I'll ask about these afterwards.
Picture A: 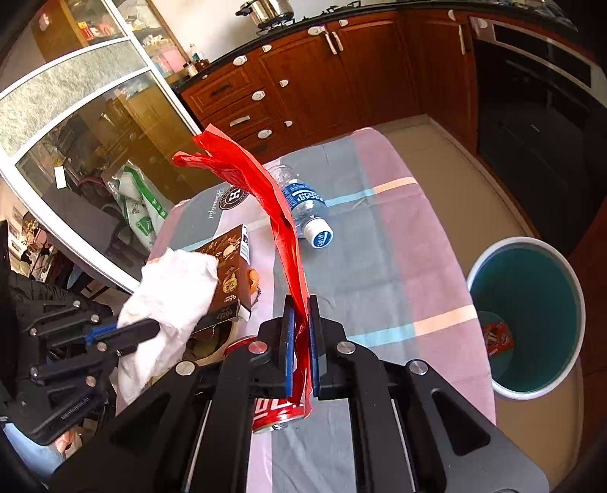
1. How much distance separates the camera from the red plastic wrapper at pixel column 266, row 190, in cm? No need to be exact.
11 centimeters from the camera.
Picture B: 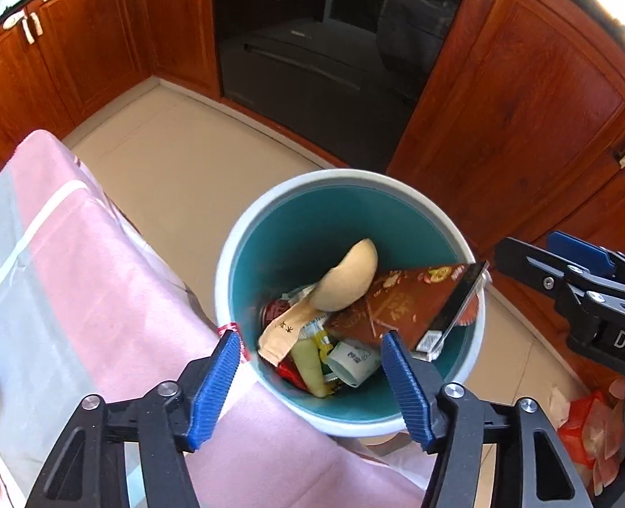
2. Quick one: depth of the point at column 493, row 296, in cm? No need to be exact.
I'd say 71 centimeters.
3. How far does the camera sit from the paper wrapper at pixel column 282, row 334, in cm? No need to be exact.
The paper wrapper at pixel column 282, row 334 sits about 28 centimeters away.
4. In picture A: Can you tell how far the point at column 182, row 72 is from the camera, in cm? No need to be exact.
99 centimeters or so.
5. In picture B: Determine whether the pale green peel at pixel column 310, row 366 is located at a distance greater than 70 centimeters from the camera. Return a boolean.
False
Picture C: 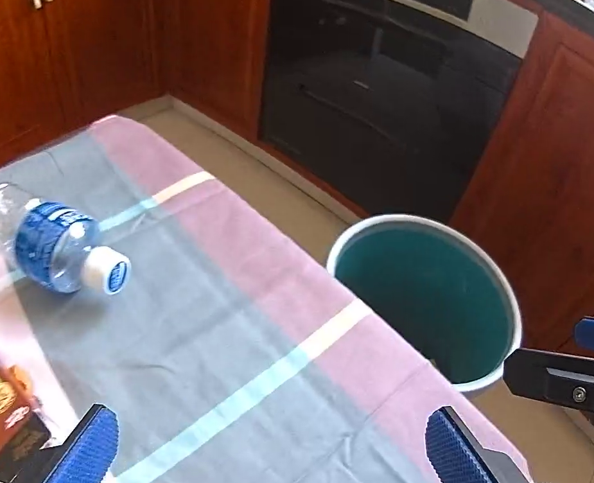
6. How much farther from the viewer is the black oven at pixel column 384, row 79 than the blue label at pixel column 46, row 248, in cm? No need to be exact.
The gap is 52 centimeters.
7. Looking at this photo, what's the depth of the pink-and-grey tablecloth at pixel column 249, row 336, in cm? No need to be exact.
27 centimeters.
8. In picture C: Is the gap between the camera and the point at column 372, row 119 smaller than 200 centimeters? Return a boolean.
True
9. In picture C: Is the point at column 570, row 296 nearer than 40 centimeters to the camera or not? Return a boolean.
False
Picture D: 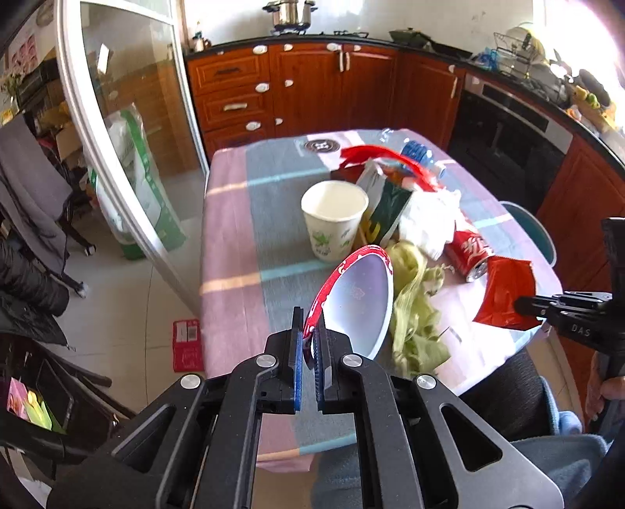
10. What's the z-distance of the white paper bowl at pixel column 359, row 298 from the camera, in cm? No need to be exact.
Depth: 14 centimeters.
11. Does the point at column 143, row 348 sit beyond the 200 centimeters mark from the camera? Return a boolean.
False
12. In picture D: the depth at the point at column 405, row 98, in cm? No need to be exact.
Looks like 118 centimeters.
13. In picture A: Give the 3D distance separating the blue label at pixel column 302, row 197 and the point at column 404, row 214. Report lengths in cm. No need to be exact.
roughly 13 centimeters
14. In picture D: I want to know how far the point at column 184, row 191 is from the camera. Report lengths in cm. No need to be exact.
Around 109 centimeters.
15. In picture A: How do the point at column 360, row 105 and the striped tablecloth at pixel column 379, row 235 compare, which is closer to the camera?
The striped tablecloth at pixel column 379, row 235 is in front.
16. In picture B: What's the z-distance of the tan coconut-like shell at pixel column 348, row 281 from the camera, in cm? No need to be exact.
It's roughly 28 centimeters from the lens.
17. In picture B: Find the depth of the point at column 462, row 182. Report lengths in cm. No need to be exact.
Maybe 50 centimeters.
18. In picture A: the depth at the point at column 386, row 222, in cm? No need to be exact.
Roughly 29 centimeters.
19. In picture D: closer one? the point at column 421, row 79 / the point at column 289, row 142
The point at column 289, row 142, it seems.
